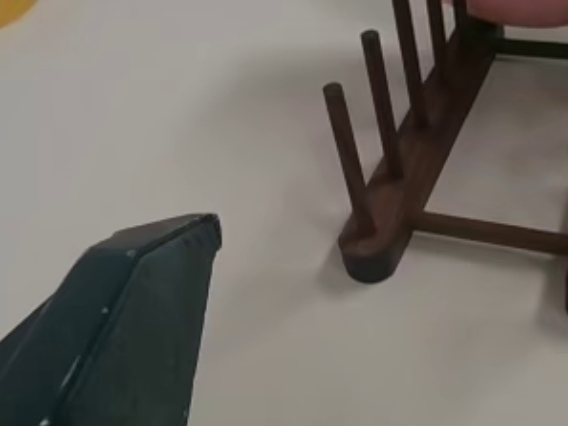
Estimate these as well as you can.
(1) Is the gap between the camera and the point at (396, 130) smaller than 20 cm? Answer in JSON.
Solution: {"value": false}
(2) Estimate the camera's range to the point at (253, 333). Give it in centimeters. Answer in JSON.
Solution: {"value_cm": 30.6}
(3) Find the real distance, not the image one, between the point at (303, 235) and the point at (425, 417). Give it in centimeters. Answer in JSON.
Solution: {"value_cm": 10.8}
